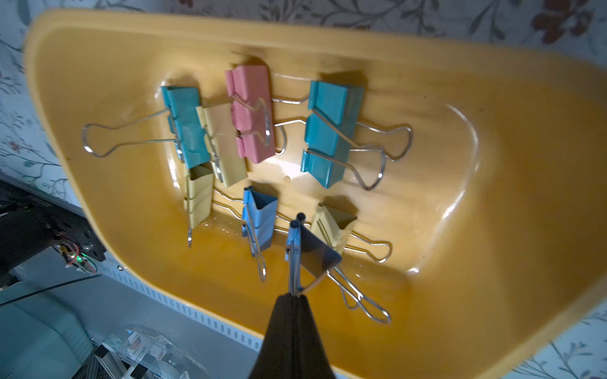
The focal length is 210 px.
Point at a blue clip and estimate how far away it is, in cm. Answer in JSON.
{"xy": [182, 98], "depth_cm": 13.7}
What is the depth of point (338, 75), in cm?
11.4
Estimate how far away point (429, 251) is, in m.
0.145
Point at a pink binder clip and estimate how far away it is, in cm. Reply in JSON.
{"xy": [247, 81], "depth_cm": 11.3}
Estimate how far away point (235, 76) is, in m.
0.119
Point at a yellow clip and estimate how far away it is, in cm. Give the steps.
Pixel: (213, 116)
Endpoints: (207, 148), (235, 141)
Size in the image = sqrt((235 - 207)^2 + (148 - 141)^2) = 29 px
Actual size ≈ 1.8 cm
Distance = focal length * actual size / size in the image = 210 * 1.8 / 29 = 13.0 cm
